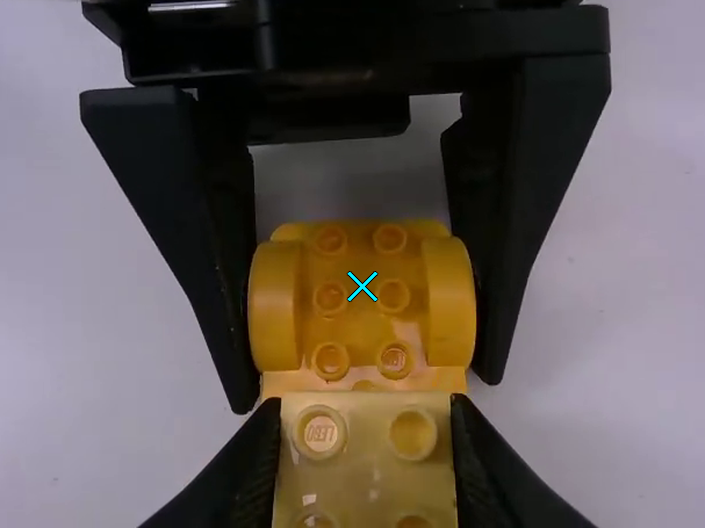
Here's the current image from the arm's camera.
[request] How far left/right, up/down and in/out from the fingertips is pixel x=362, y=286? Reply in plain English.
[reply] 0.0 centimetres to the left, 1.8 centimetres up and 2.5 centimetres forward, relative to the hand.
